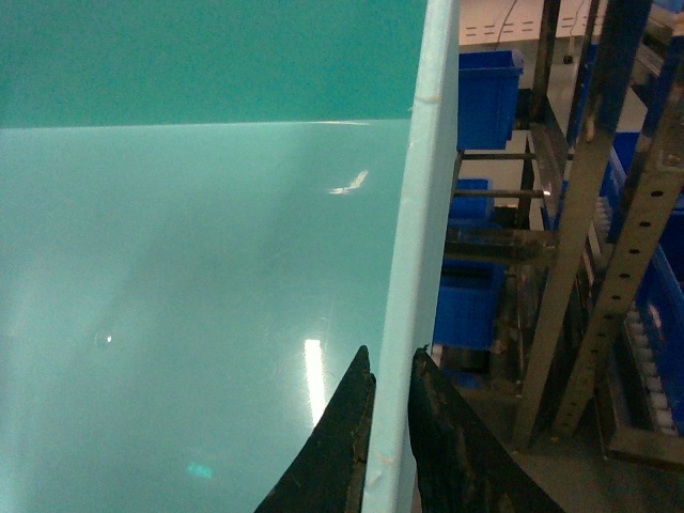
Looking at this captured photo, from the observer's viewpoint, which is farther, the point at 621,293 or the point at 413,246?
the point at 621,293

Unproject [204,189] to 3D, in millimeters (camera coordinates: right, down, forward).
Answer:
(-64, -34, 190)

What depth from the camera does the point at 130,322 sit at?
18.7cm

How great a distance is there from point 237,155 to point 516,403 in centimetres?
88.9

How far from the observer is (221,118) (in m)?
0.19

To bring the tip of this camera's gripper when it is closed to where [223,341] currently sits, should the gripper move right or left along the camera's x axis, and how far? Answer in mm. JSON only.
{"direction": "left", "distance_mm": 60}

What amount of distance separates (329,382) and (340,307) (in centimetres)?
2.8

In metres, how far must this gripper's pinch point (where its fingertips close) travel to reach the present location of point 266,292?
0.08

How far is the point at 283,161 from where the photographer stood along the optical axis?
0.18 m

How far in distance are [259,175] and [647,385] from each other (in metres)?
0.87

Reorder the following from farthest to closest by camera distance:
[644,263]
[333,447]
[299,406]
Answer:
[644,263] > [299,406] > [333,447]

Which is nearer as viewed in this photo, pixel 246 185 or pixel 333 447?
pixel 333 447

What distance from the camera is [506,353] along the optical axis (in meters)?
1.02

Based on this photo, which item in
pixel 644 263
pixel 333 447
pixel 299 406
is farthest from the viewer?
pixel 644 263

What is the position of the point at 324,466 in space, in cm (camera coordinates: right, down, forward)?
(-0.4, 3.0, 6.5)

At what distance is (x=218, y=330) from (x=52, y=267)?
3.70 inches

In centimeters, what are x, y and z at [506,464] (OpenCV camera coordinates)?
(2.4, 3.1, 6.7)

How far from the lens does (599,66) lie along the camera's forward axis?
0.50 m

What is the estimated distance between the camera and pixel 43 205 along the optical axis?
0.685 feet

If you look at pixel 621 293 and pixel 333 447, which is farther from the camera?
pixel 621 293

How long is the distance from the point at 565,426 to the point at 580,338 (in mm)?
296

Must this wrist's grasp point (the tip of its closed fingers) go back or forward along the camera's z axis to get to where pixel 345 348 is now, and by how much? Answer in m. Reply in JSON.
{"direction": "forward", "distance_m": 0.056}

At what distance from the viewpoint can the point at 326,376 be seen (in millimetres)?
156

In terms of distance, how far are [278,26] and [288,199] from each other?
0.06m

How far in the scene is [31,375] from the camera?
0.19 metres

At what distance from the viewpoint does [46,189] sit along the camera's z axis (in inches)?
8.27

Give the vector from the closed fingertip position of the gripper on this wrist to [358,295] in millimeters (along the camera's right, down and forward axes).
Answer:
(-6, -12, 60)
